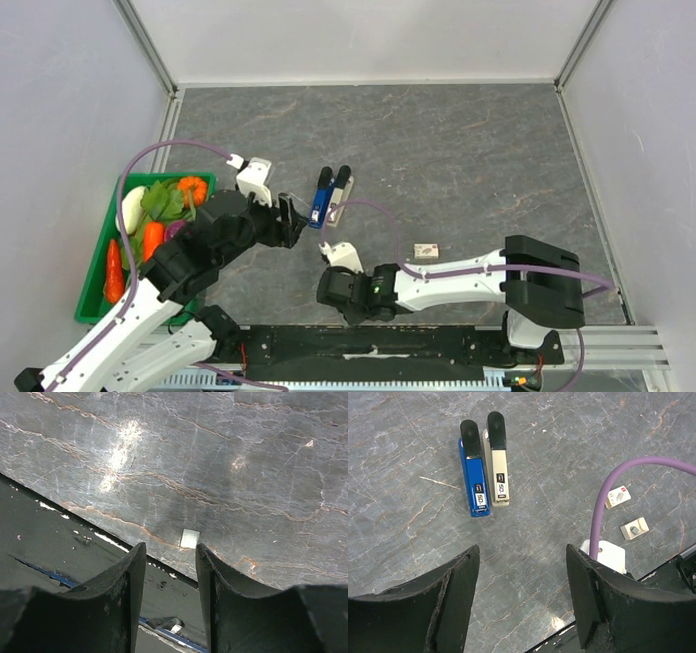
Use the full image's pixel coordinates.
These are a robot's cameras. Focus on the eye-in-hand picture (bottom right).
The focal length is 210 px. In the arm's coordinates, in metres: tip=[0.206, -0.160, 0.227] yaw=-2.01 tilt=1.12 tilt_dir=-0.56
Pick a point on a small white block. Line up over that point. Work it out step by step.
Small white block: pixel (634, 528)
Spot straight below the gripper: (491, 565)
Error right in the image ≈ 0.284 m
Error up in the image ≈ 0.076 m
Image right, in the arm's axes = (cos(yaw), sin(yaw)) = (cos(-2.01), sin(-2.01)) = (-0.425, -0.905)
Image up, in the arm's axes = (-sin(yaw), cos(yaw)) = (0.905, -0.425)
Move = error right · image right + error up · image up = 0.284 · (-0.425, -0.905) + 0.076 · (0.905, -0.425) = (-0.052, -0.289) m
Target = tip + move = (0.206, -0.160) + (-0.052, -0.289) = (0.154, -0.449) m
Distance to move = √((-0.052)² + (-0.289)²) = 0.294 m
Lined up before the move (within 0.02 m)? 0.294 ≥ 0.02, so no
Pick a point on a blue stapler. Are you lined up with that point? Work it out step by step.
Blue stapler: pixel (474, 473)
Spot straight below the gripper: (491, 565)
Error right in the image ≈ -0.037 m
Error up in the image ≈ 0.140 m
Image right, in the arm's axes = (cos(yaw), sin(yaw)) = (cos(-2.01), sin(-2.01)) = (-0.425, -0.905)
Image up, in the arm's axes = (-sin(yaw), cos(yaw)) = (0.905, -0.425)
Move = error right · image right + error up · image up = -0.037 · (-0.425, -0.905) + 0.140 · (0.905, -0.425) = (0.142, -0.026) m
Target = tip + move = (0.206, -0.160) + (0.142, -0.026) = (0.348, -0.186) m
Distance to move = √(0.142² + (-0.026)²) = 0.144 m
Lined up (within 0.02 m)? 0.144 ≥ 0.02, so no
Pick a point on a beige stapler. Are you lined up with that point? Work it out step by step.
Beige stapler: pixel (498, 462)
Spot straight below the gripper: (491, 565)
Error right in the image ≈ 0.000 m
Error up in the image ≈ 0.162 m
Image right, in the arm's axes = (cos(yaw), sin(yaw)) = (cos(-2.01), sin(-2.01)) = (-0.425, -0.905)
Image up, in the arm's axes = (-sin(yaw), cos(yaw)) = (0.905, -0.425)
Move = error right · image right + error up · image up = 0.000 · (-0.425, -0.905) + 0.162 · (0.905, -0.425) = (0.147, -0.069) m
Target = tip + move = (0.206, -0.160) + (0.147, -0.069) = (0.353, -0.229) m
Distance to move = √(0.147² + (-0.069)²) = 0.162 m
Lined up (within 0.02 m)? 0.162 ≥ 0.02, so no
